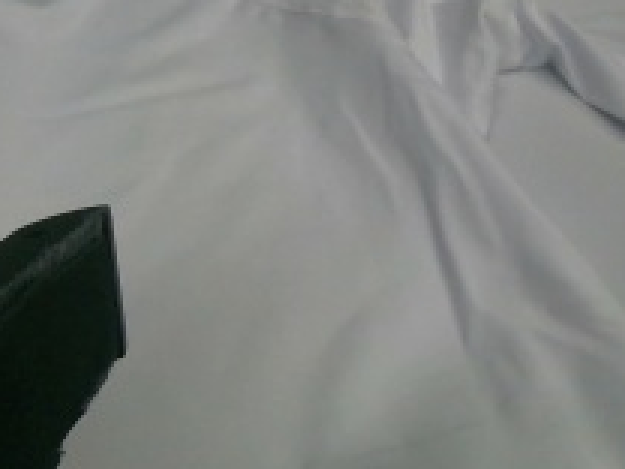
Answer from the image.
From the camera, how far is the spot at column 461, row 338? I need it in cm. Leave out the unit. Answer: 18.9
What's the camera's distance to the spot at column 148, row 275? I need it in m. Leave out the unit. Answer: 0.191
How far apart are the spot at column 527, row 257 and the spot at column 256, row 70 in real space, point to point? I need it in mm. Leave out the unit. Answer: 122
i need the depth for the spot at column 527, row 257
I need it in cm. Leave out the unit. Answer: 21.0
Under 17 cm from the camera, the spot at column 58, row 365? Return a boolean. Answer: true
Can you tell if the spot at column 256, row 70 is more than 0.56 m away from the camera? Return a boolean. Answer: false
